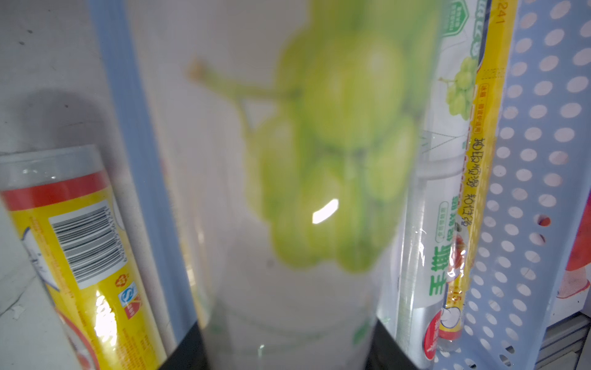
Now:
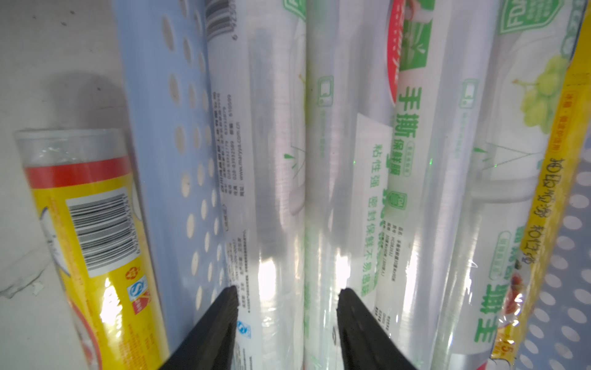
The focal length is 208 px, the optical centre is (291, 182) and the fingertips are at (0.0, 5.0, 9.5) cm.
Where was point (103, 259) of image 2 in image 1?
[91, 271]
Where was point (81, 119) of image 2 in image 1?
[52, 138]
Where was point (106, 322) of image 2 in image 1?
[100, 330]
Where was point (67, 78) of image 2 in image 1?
[32, 98]
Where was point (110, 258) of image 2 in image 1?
[98, 269]
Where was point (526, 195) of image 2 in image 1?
[457, 170]
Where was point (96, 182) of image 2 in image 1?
[77, 198]
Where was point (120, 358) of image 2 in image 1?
[117, 362]
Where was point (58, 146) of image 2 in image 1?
[35, 167]
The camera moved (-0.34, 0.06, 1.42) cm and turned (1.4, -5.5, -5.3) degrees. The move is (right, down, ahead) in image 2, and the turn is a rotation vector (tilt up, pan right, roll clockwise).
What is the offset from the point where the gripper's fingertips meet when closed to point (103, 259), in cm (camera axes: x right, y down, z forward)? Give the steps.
Match in image 1: (91, 271)
Lens distortion: small, but non-square pixels can throw off triangulation
Estimated depth ≈ 10.8 cm
Right of the camera ≈ -9.8 cm
Down from the camera ≈ 3.8 cm
From the fingertips = (right, down, depth) - fingertips = (-9.8, 3.8, 10.8) - (0.0, 5.0, 9.5) = (-9.8, -1.2, 1.3) cm
If I closed now, would that point be between the fingertips? no
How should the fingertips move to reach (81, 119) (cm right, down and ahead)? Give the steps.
Match in image 1: (52, 138)
Lens distortion: small
Corrected for the turn = (52, 138) rotated by (-1.4, 5.5, 5.3) degrees = (99, 128)
Shift in x = 99 - 81 = 18 px
Pixels from centre = 99 - 291 = -192 px
Depth = (focal length * move right - pixels from centre * move ahead) / shift = (208 * (-0.34) - (-192) * 1.42) / 18 = (-70.72 - (-272.64)) / 18 = 201.92 / 18 = 11.2 cm
Right of the camera ≈ -11.4 cm
Down from the camera ≈ -3.2 cm
From the fingertips = (right, down, depth) - fingertips = (-11.4, -3.2, 11.2) - (0.0, 5.0, 9.5) = (-11.4, -8.2, 1.7) cm
If I closed now, would that point be between the fingertips? no
